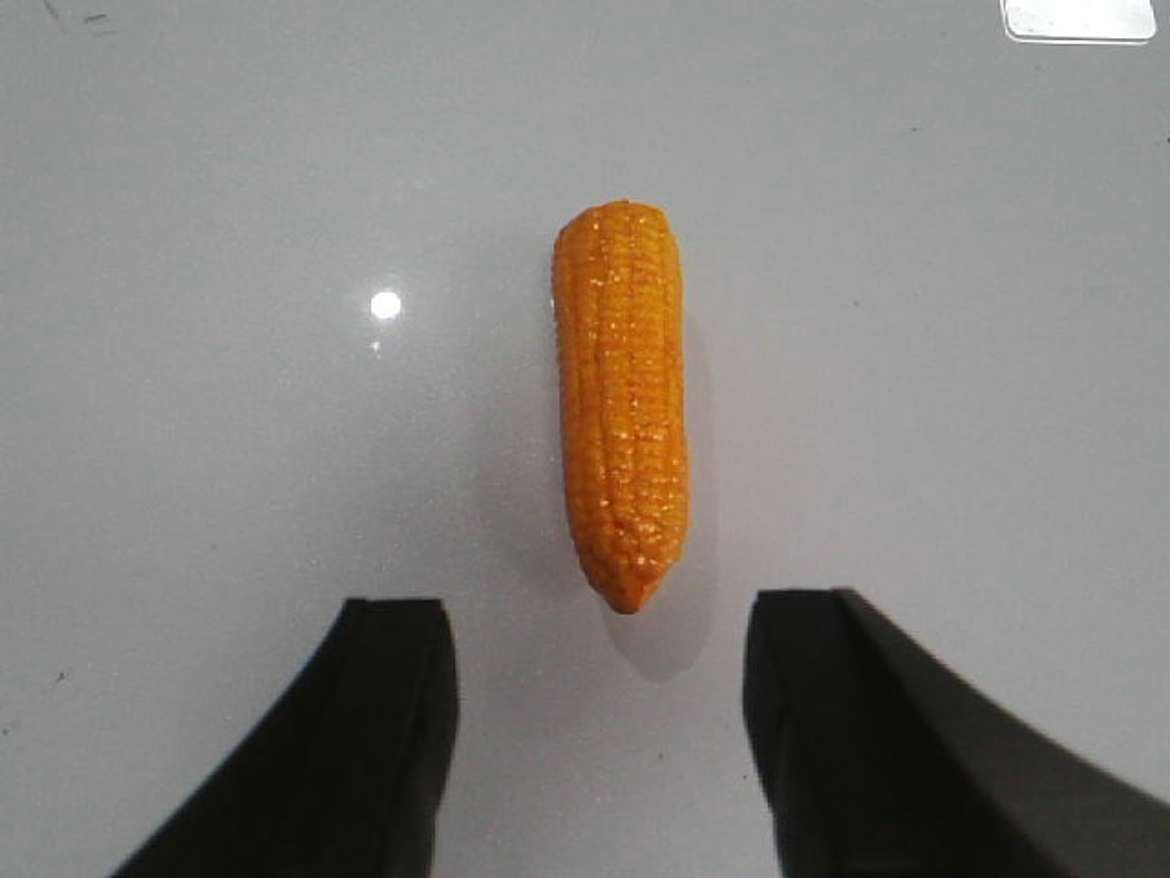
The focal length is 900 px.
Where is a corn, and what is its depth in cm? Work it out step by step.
Position in the image: (615, 256)
Endpoints: (614, 202), (627, 613)
Apparent span = √((627 − 614)² + (613 − 202)²) = 411 px
Actual span ≈ 13.3 cm
Depth = focal length × actual span / apparent span = 900 × 13.3 / 411 = 29.1 cm
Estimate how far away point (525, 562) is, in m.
0.295
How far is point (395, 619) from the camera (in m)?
0.105
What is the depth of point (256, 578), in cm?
29.5
